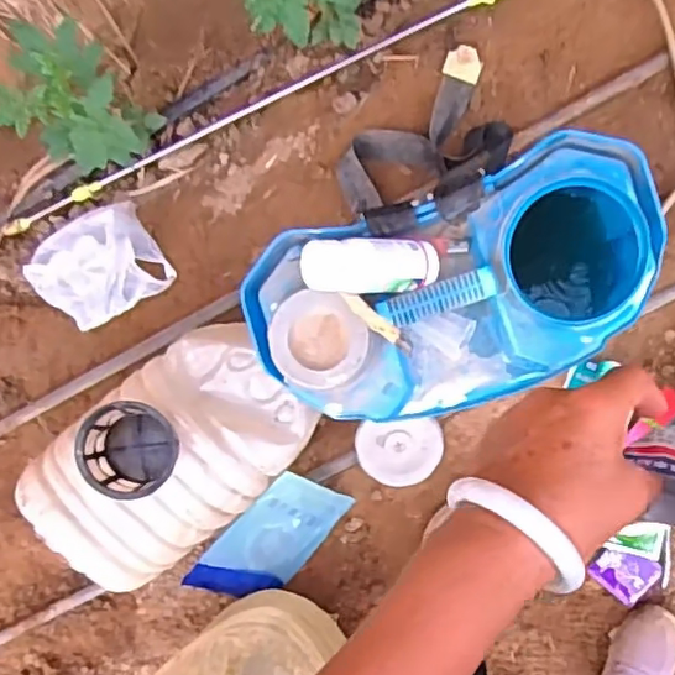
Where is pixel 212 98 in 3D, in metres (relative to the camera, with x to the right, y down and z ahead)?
(-0.191, -0.369, 1.233)

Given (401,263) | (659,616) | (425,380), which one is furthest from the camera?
(659,616)

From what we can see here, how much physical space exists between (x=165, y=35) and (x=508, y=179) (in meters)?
0.753

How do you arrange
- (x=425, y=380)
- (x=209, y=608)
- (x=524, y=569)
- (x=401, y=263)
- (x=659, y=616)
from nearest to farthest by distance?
(x=524, y=569), (x=401, y=263), (x=425, y=380), (x=659, y=616), (x=209, y=608)

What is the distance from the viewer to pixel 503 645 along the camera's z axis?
1.087 metres

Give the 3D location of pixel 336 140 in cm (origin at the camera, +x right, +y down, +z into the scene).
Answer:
(0.3, -28.6, 113.1)

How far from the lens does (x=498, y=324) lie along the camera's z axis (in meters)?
0.676

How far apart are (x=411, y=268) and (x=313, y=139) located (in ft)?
1.834

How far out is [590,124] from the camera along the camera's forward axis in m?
1.059

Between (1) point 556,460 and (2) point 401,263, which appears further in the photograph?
(2) point 401,263

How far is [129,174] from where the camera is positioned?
1208 mm

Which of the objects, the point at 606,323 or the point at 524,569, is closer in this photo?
the point at 524,569

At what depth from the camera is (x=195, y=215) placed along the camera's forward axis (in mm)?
1173

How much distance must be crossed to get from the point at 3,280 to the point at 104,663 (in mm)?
635

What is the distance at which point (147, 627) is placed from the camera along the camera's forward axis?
1.163m

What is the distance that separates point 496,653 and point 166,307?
744mm

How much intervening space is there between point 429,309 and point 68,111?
611 millimetres

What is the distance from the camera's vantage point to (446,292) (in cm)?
65.7

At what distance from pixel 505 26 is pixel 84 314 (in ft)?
2.417

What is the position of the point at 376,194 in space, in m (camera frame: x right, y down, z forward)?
(0.059, -0.202, 1.091)

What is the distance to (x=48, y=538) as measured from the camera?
3.101 ft

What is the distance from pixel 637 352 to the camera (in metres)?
1.028

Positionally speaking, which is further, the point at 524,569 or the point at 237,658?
the point at 237,658
